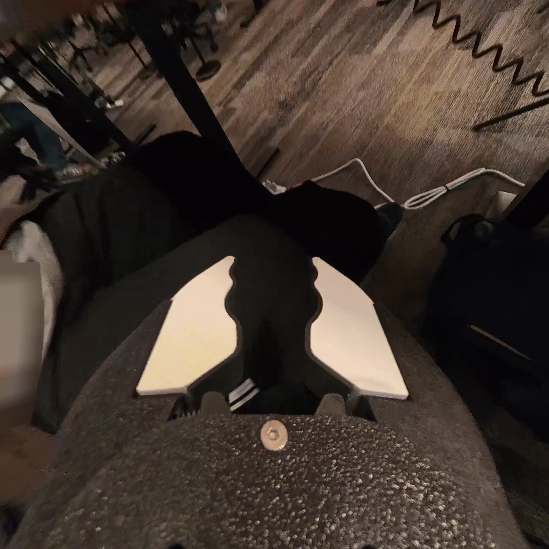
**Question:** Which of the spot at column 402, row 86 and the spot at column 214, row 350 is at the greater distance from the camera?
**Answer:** The spot at column 402, row 86

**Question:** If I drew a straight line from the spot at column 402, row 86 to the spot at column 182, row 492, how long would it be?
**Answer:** 62.6 inches

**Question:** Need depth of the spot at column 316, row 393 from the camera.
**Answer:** 3.0 inches

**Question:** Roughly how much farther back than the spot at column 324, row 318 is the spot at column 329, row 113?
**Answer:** 44.8 inches

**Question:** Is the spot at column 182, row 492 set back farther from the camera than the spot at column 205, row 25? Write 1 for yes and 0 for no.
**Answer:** 0

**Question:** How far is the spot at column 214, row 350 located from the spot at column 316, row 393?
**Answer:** 1.4 inches

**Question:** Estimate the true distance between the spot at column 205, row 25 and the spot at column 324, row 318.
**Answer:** 124.5 inches

